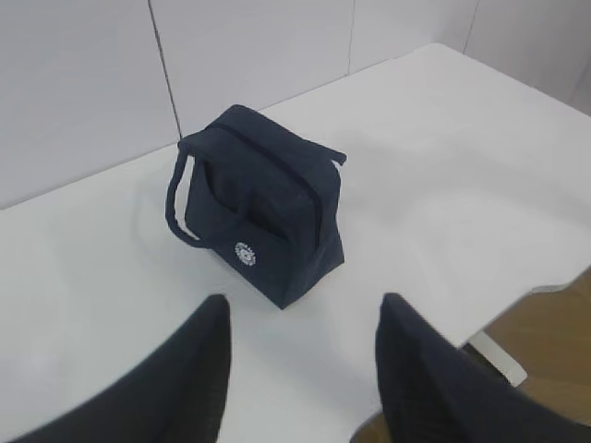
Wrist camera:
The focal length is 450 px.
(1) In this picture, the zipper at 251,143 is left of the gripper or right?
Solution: left
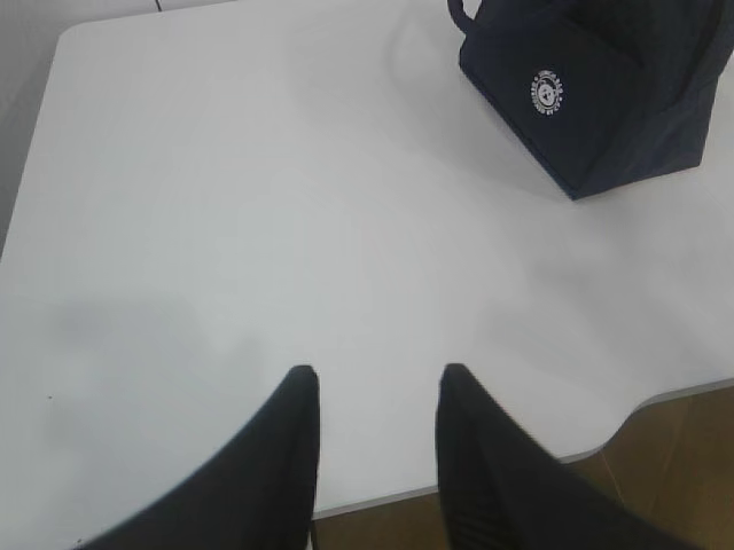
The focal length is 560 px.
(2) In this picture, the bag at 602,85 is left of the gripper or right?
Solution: right
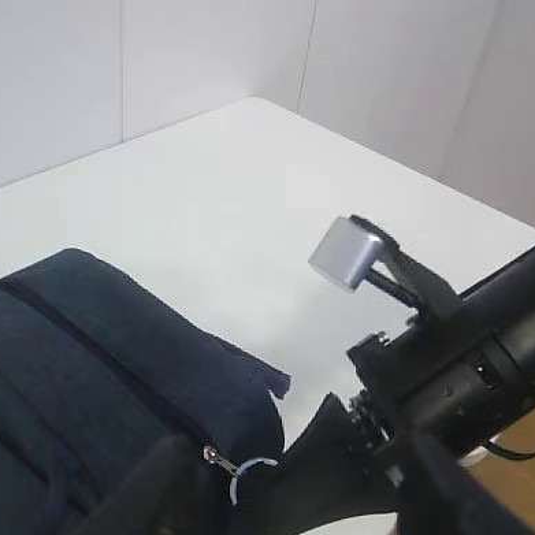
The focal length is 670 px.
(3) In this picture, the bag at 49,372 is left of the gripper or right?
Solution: left
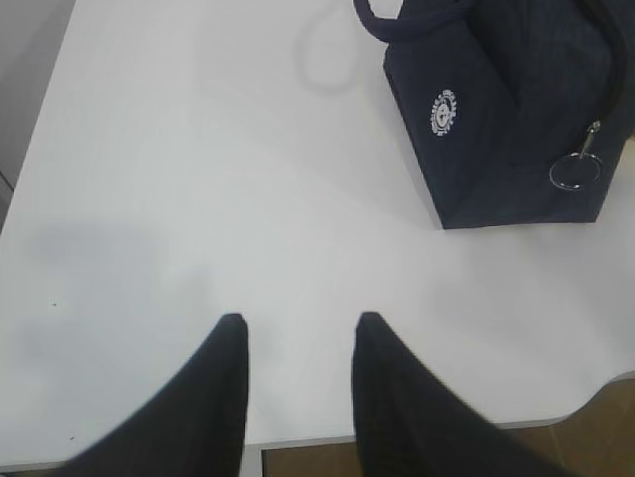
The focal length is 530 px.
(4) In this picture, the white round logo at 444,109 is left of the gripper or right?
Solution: right
